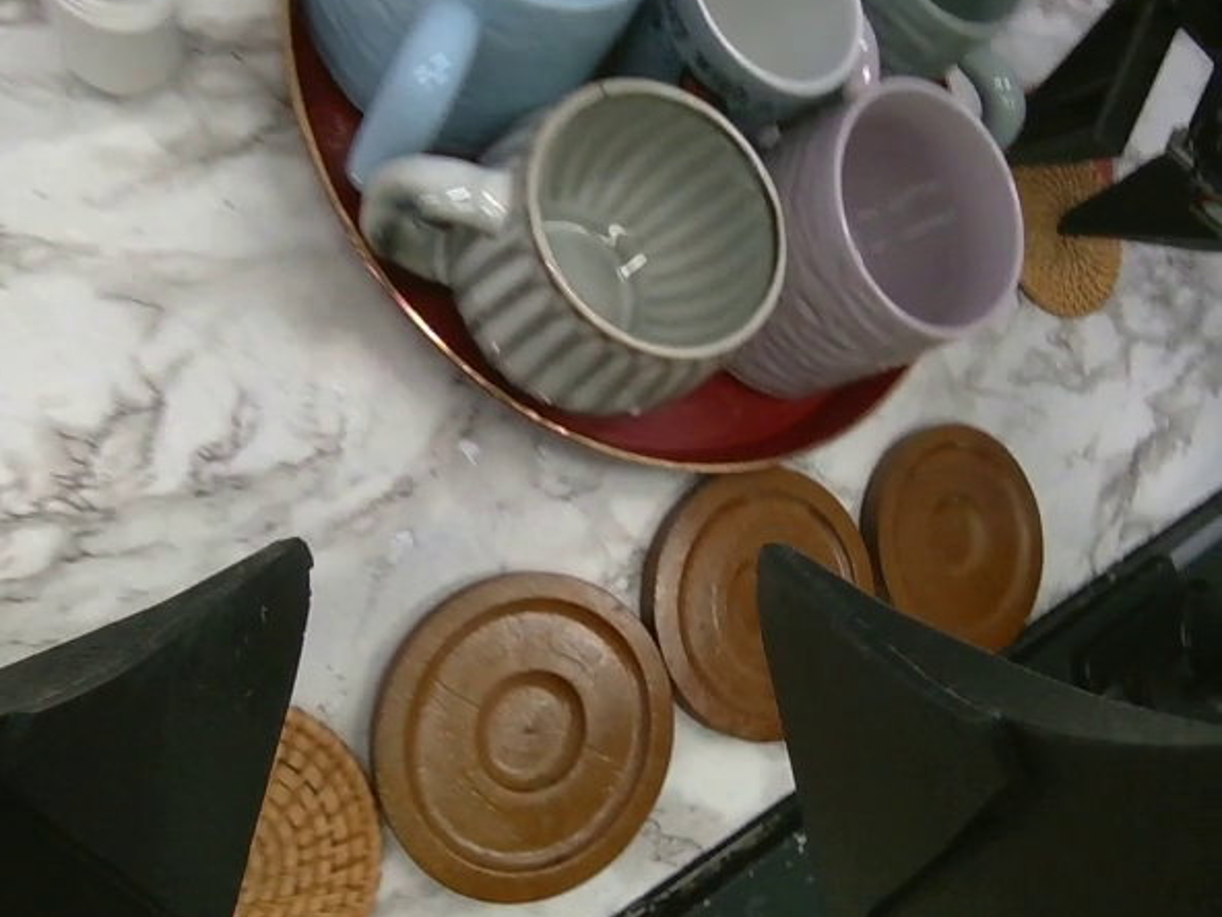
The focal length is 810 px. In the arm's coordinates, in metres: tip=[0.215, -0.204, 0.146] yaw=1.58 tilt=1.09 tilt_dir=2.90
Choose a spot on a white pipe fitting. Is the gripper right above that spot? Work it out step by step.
White pipe fitting: pixel (108, 15)
Going straight down, the gripper lands at: (375, 574)
Error right in the image: about -0.086 m
Error up in the image: about 0.142 m
Image right, in the arm's axes = (cos(yaw), sin(yaw)) = (cos(1.58), sin(1.58)) = (-0.009, 1.000)
Image up, in the arm's axes = (-sin(yaw), cos(yaw)) = (-1.000, -0.009)
Move = error right * image right + error up * image up = -0.086 * (-0.009, 1.000) + 0.142 * (-1.000, -0.009) = (-0.141, -0.087) m
New position = tip + move = (0.215, -0.204) + (-0.141, -0.087) = (0.074, -0.291) m
Distance to move = sqrt((-0.141)^2 + (-0.087)^2) = 0.166 m
Lined up (within 0.02 m)? 0.166 >= 0.02, so no
